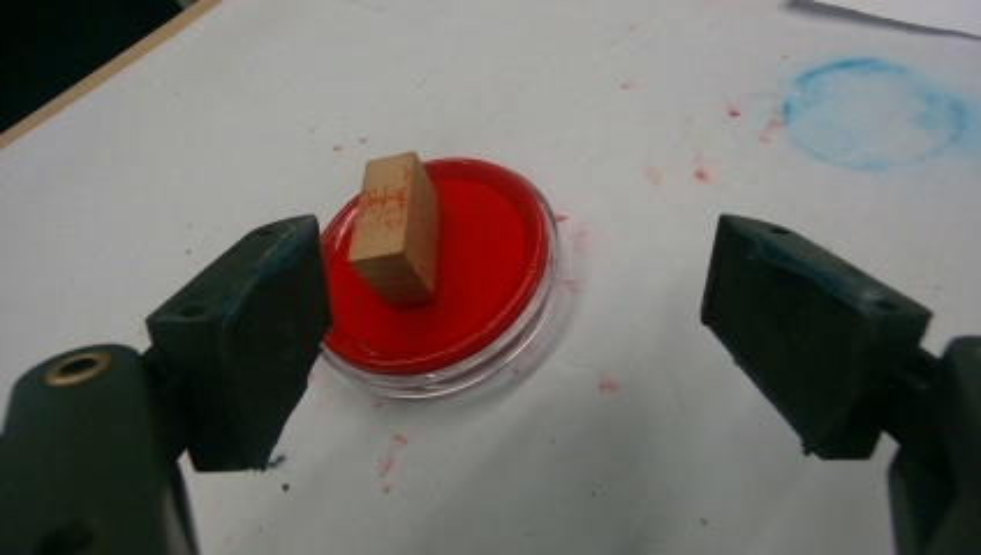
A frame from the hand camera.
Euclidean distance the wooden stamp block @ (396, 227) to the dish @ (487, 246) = 3.1 cm
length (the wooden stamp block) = 4.1 cm
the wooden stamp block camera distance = 12.5 cm
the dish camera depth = 14.6 cm
